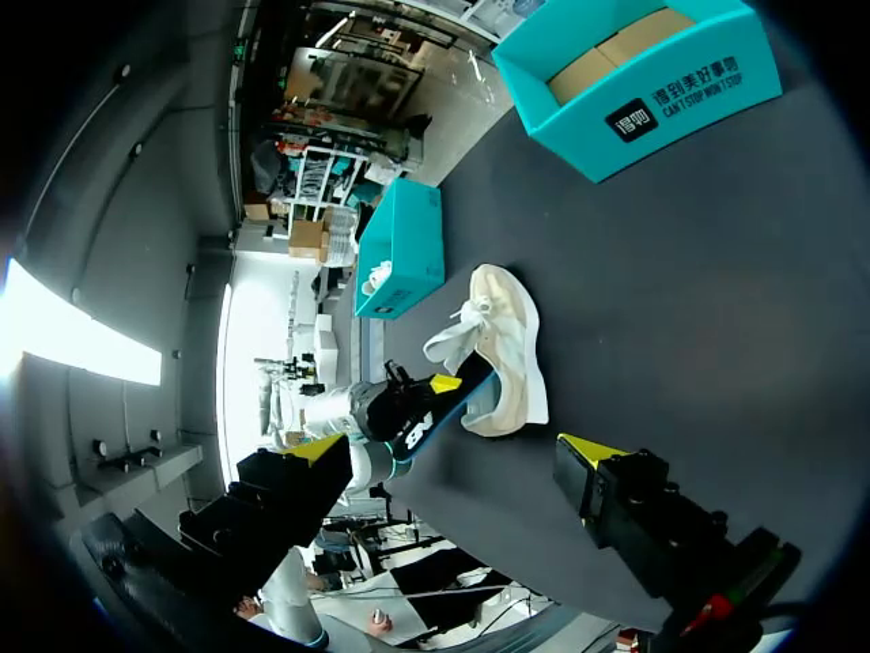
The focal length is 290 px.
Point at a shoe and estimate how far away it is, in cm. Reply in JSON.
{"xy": [499, 323], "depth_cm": 41.1}
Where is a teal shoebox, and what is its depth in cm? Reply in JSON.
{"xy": [403, 237], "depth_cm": 64.4}
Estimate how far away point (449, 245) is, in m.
0.683
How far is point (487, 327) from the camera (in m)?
0.397
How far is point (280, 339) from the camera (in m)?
4.138
